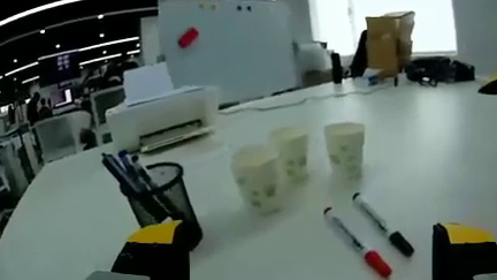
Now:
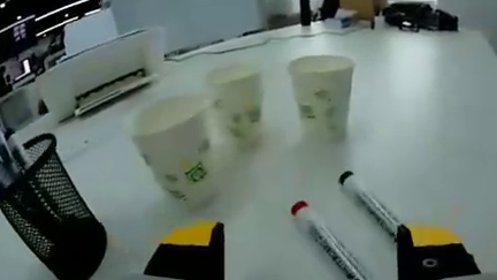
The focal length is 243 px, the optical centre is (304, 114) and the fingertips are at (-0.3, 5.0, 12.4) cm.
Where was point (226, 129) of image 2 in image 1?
[284, 169]
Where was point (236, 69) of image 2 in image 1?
[289, 131]
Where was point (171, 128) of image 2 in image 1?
[261, 164]
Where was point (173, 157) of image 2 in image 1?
[260, 180]
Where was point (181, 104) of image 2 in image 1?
[263, 150]
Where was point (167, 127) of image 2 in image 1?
[259, 163]
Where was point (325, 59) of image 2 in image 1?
[347, 124]
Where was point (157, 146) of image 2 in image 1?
[253, 174]
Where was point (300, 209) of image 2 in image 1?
[328, 211]
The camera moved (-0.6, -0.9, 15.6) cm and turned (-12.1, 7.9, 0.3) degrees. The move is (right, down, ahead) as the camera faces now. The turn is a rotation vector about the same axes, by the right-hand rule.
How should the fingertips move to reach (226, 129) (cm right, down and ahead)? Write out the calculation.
Same point in image 1: (284, 169)
Lens distortion: too large to triangulate
Depth by eye ≈ 25.7 cm
Right of the camera ≈ -8.6 cm
Down from the camera ≈ 1.7 cm
Offset = (right, down, depth) − fingertips = (-8.6, 1.7, 25.7) − (-0.3, 5.0, 12.4) = (-8.3, -3.3, 13.3) cm
Between the fingers? no
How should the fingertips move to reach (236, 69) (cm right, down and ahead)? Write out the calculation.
Same point in image 1: (289, 131)
Lens distortion: too large to triangulate
Depth by eye ≈ 26.5 cm
Right of the camera ≈ -7.7 cm
Down from the camera ≈ -5.0 cm
Offset = (right, down, depth) − fingertips = (-7.7, -5.0, 26.5) − (-0.3, 5.0, 12.4) = (-7.4, -10.0, 14.1) cm
Between the fingers? no
